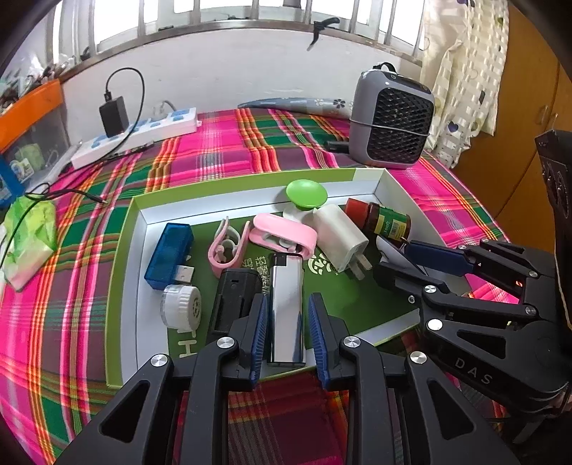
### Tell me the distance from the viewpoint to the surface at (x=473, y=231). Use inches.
8.3 inches

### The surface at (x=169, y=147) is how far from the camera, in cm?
27.4 centimeters

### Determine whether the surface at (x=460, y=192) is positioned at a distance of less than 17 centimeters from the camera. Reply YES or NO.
NO

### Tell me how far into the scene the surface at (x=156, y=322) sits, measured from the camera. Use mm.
123 millimeters

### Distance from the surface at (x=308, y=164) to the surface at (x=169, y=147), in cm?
20.6 centimeters

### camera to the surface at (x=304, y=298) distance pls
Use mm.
145 millimeters

